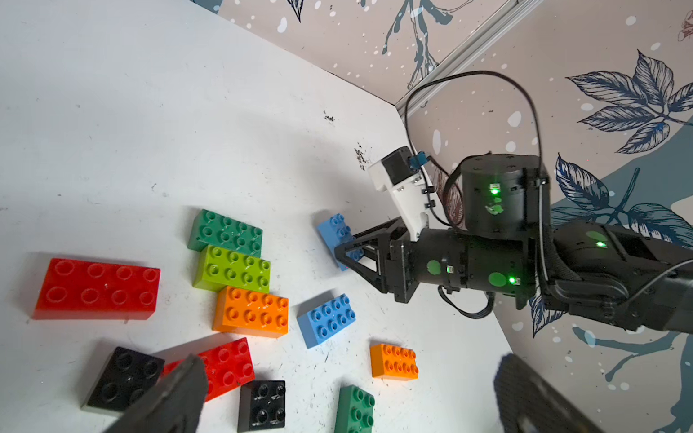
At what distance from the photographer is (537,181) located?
0.802 ft

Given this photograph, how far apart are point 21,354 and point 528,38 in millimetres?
927

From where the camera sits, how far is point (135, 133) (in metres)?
0.291

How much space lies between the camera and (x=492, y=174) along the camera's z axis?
0.250m

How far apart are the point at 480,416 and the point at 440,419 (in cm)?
11.2

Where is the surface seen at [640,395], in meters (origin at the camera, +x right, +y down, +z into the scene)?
(0.550, 0.314, 0.582)

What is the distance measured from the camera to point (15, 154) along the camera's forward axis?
0.729 ft

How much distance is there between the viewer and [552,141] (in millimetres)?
651

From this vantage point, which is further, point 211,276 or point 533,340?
point 533,340

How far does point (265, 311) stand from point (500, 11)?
84.1 cm

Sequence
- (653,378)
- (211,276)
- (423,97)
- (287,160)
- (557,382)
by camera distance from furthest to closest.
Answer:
(423,97)
(557,382)
(653,378)
(287,160)
(211,276)

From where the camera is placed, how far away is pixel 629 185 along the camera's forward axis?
0.565 m

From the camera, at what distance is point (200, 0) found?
1.540ft

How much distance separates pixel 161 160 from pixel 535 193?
34.5cm

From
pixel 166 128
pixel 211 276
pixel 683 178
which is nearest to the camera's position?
pixel 211 276

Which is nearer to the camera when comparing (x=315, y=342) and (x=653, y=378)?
(x=315, y=342)

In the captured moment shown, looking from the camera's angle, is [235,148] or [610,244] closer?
[610,244]

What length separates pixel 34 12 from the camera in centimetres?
27.3

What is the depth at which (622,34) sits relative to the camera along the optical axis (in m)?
0.569

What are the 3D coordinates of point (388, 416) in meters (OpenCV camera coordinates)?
(0.048, 0.212, 0.359)

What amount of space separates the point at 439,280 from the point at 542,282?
3.64 inches

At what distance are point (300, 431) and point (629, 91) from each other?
763 mm

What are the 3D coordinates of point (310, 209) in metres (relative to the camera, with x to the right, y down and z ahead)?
(-0.049, -0.009, 0.418)
